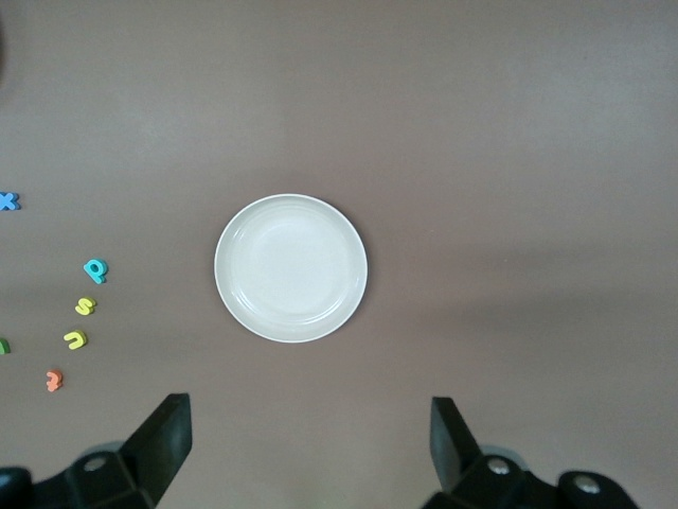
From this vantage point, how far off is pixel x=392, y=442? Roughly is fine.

about 61 centimeters

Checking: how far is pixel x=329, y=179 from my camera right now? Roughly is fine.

about 53 centimeters

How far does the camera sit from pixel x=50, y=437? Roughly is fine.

about 62 centimeters

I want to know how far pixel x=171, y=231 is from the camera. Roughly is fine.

about 55 centimeters

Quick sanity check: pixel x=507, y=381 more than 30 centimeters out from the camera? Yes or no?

yes

